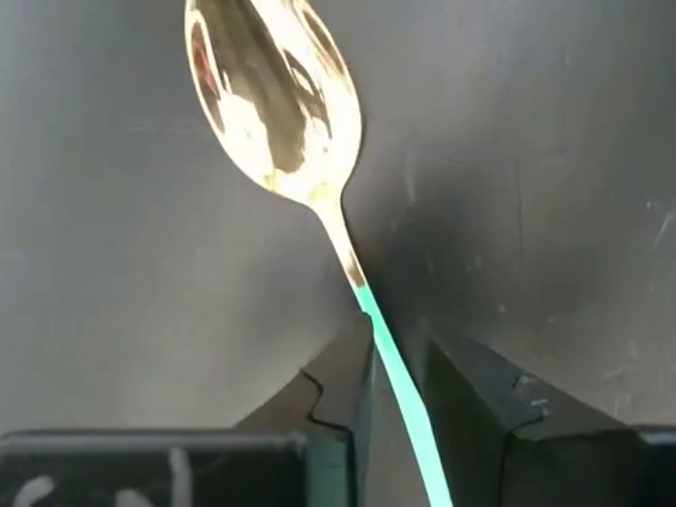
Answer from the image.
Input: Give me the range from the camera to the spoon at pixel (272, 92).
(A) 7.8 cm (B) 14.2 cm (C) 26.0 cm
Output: (B)
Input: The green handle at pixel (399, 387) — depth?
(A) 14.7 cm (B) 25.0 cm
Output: (A)
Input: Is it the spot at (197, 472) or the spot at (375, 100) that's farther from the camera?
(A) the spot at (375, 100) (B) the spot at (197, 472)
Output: (A)
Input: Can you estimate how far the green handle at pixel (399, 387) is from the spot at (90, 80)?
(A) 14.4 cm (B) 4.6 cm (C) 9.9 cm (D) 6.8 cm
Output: (A)
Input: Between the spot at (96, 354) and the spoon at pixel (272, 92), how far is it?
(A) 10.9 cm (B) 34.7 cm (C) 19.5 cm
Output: (A)
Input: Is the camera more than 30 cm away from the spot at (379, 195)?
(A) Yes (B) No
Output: (B)
